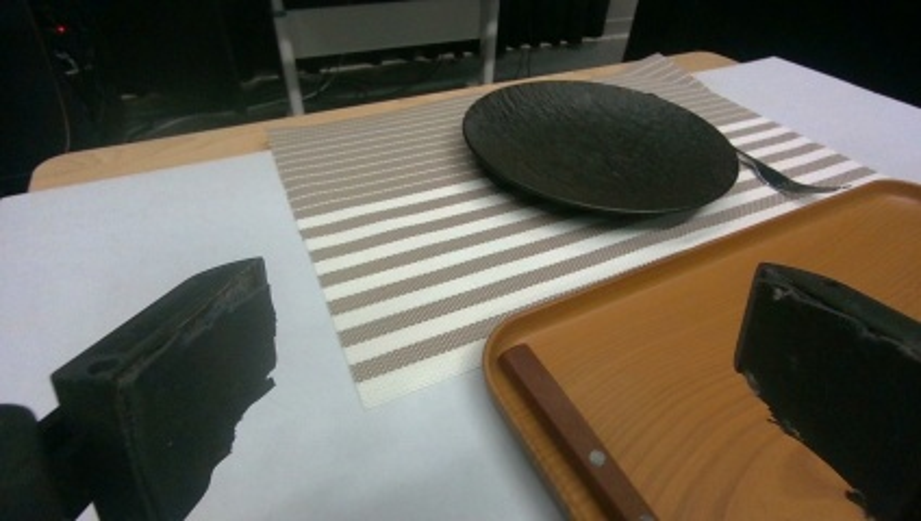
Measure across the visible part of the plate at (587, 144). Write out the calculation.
Physical size ≈ 20.1 cm
Edge pixels: (464, 128), (737, 167)
Size in pixels = √((737 − 464)² + (167 − 128)²) = 276 px
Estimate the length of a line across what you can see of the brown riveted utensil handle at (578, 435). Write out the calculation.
Physical size ≈ 1.5 cm
Edge pixels: (561, 448), (589, 428)
Size in pixels = √((589 − 561)² + (448 − 428)²) = 34 px
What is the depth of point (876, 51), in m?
0.80
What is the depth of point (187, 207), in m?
0.31
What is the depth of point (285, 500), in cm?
17.9
